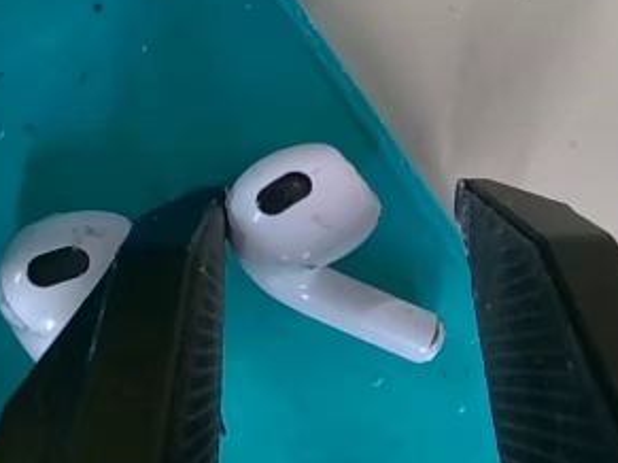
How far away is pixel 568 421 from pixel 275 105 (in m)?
0.06

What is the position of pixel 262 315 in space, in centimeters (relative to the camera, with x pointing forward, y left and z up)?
(11.0, 0.6, -1.1)

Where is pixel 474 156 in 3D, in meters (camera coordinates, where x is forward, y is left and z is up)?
(0.111, -0.022, 0.010)

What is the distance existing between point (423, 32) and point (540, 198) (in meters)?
0.03

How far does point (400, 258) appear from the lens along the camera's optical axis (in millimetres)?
113

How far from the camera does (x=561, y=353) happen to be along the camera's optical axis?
0.07m

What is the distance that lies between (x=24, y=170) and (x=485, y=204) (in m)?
0.06

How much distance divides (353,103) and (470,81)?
0.01m

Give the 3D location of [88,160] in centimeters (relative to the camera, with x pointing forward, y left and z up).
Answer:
(10.4, 2.7, 0.9)

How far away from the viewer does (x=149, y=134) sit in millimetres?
105

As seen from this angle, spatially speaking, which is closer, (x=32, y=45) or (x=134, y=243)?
(x=134, y=243)

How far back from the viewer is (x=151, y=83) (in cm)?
10.3

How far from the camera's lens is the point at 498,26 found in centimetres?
10.9

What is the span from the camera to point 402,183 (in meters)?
0.11

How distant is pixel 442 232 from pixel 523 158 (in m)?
0.01

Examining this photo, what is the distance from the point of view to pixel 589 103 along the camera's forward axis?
4.39 inches

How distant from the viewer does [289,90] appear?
10.8cm

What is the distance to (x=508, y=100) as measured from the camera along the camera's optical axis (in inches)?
4.34

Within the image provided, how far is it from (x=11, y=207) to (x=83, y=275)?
0.056 feet

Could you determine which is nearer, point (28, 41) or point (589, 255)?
point (589, 255)
